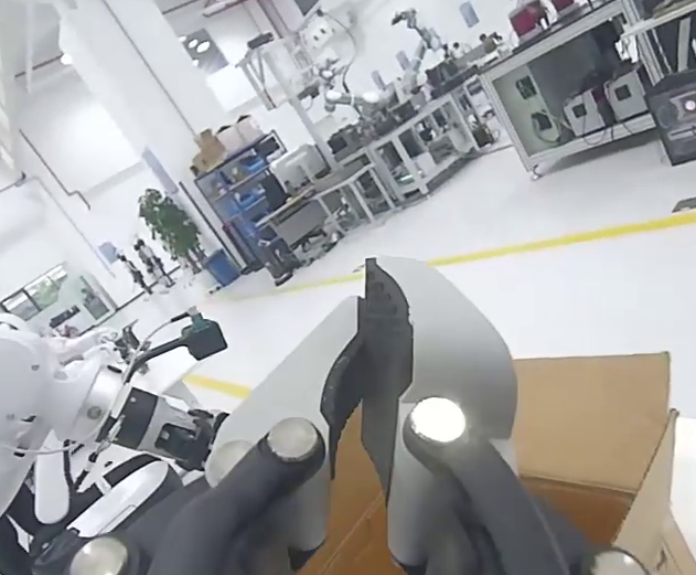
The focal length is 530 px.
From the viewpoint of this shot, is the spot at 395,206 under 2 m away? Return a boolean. false
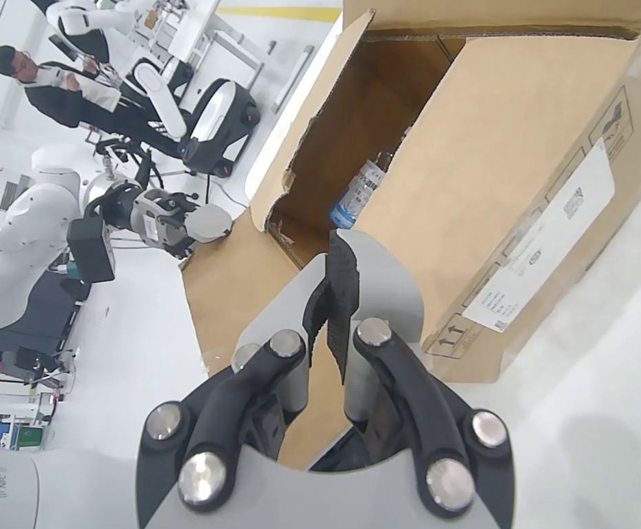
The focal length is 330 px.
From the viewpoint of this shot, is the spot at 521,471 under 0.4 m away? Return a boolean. true
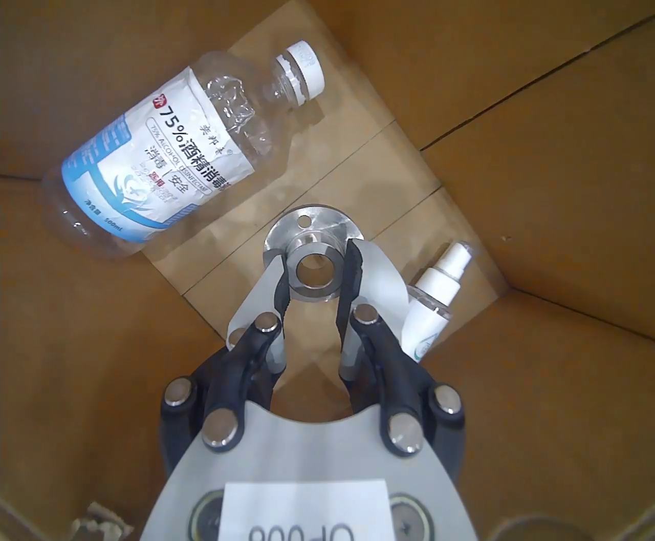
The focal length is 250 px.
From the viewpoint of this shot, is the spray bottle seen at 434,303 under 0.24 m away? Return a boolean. true
